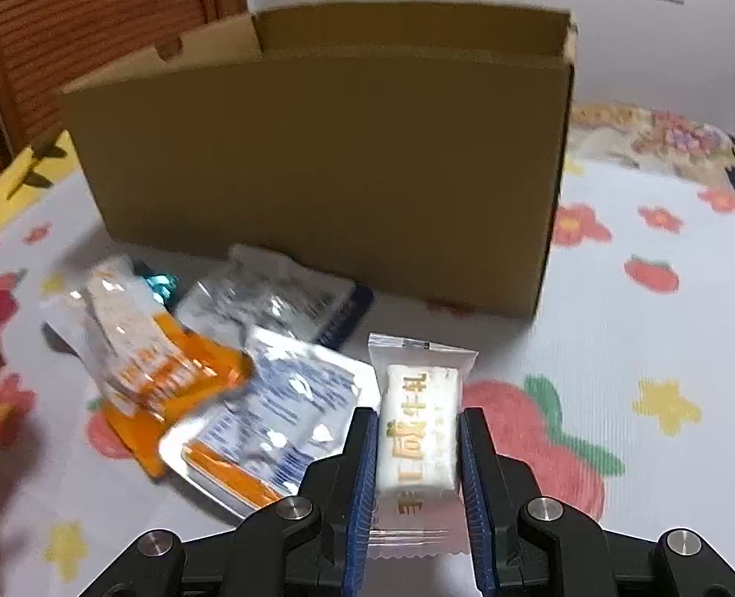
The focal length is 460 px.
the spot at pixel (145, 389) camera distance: 7.0 inches
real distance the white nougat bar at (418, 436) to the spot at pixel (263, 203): 6.1 inches
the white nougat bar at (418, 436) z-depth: 4.3 inches
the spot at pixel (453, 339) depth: 8.1 inches
